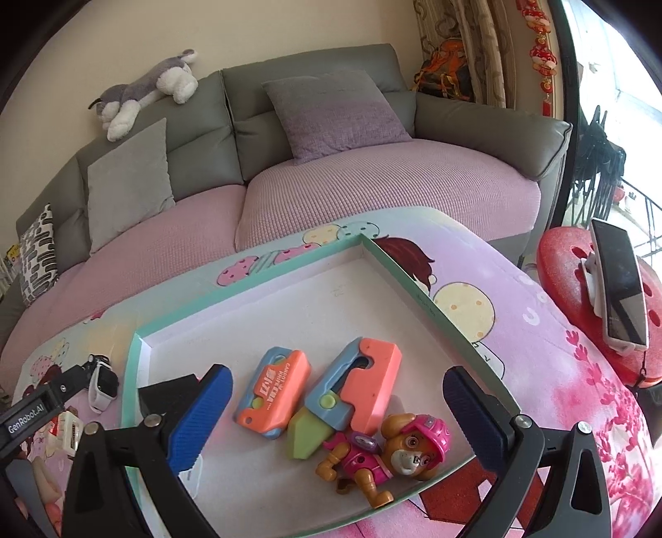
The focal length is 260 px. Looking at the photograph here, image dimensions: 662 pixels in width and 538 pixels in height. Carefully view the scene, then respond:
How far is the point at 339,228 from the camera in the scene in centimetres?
35.8

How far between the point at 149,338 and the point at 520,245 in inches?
35.09

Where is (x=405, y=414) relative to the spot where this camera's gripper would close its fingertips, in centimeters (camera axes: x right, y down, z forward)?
(4.0, 3.5, 0.4)

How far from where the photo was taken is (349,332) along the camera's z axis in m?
0.22

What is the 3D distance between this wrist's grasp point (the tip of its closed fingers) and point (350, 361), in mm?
52

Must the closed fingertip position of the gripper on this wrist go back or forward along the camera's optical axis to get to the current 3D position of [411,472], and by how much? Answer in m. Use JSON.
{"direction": "back", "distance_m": 0.019}

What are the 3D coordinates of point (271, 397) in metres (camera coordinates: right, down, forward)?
(-0.045, 0.074, 0.164)

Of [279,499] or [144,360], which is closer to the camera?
[279,499]

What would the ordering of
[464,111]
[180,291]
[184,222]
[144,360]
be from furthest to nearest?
[464,111] → [184,222] → [180,291] → [144,360]

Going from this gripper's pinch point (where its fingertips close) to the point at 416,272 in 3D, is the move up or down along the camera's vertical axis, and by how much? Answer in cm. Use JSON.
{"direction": "up", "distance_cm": 5.7}

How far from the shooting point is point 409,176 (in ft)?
1.59

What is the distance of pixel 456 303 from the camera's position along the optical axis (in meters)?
0.21

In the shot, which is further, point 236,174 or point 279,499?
point 236,174

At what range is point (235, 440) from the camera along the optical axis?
0.16 m

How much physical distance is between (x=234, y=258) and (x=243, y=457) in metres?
0.28

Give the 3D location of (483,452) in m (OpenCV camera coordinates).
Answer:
(0.051, 0.055, 0.064)

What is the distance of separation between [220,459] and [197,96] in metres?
1.13

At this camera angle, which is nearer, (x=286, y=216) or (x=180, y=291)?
(x=180, y=291)

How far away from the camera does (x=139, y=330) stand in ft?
0.74

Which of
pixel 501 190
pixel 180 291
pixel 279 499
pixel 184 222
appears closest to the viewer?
pixel 279 499

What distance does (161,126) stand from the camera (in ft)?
2.06

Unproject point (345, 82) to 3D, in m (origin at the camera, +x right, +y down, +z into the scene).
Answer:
(0.034, -0.737, 0.670)

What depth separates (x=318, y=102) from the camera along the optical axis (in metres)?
0.65

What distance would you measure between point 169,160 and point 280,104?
459mm

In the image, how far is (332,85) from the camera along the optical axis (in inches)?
25.97

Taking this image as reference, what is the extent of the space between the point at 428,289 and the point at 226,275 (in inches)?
10.09

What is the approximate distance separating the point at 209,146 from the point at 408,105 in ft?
2.69
